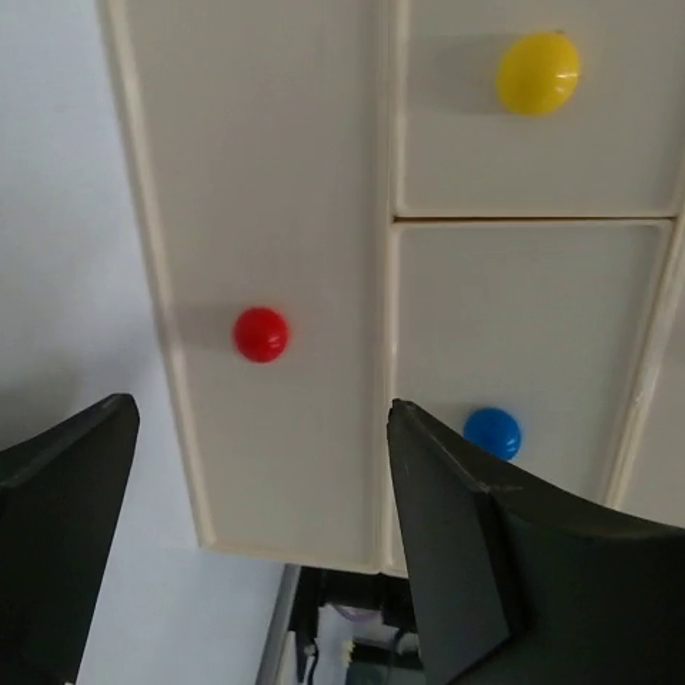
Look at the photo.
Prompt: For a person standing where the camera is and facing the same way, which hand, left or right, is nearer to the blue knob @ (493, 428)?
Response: right

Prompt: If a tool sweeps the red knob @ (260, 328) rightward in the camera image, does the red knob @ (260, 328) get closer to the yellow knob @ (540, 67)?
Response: yes

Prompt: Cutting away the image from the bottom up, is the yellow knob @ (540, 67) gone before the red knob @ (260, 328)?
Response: no

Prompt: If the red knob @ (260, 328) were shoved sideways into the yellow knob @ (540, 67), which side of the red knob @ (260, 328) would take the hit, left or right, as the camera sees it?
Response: right

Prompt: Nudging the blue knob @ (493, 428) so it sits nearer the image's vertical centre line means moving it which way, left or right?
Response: left

